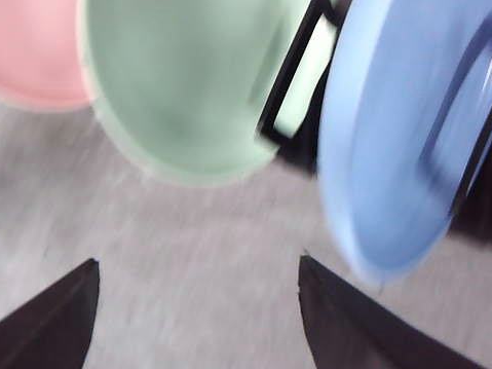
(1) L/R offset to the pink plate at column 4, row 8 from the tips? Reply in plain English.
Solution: 15.6 cm to the left to line up with the pink plate at column 4, row 8.
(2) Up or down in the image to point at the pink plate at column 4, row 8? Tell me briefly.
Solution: Shift up.
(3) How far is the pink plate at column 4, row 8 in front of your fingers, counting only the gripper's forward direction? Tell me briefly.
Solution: About 29.3 cm, forward only.
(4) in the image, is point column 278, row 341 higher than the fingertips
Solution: No.
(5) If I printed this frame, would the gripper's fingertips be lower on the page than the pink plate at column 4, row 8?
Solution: Yes.
